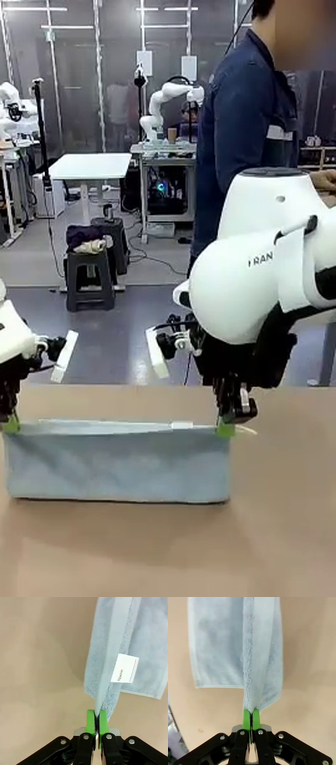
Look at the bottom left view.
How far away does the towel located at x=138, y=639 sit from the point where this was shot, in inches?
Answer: 10.3 in
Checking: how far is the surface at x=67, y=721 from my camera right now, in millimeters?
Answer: 315 mm
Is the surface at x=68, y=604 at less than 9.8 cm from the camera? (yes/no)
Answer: no
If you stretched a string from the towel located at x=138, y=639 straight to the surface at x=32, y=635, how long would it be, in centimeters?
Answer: 20.6 cm
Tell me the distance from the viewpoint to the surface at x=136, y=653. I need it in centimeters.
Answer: 27.0 cm
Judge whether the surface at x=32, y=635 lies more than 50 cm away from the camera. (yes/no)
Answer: no
